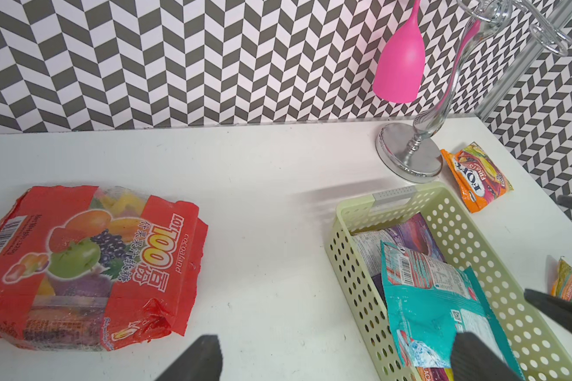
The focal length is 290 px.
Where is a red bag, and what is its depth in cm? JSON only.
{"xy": [84, 273], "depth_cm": 26.6}
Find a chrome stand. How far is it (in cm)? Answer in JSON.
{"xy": [406, 148], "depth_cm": 61.0}
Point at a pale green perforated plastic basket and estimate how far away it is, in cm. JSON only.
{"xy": [374, 211], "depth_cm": 42.2}
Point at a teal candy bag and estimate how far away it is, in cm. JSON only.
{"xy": [438, 305], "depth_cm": 35.0}
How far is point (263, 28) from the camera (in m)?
0.431
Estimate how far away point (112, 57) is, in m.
0.382
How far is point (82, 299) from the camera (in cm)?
25.5
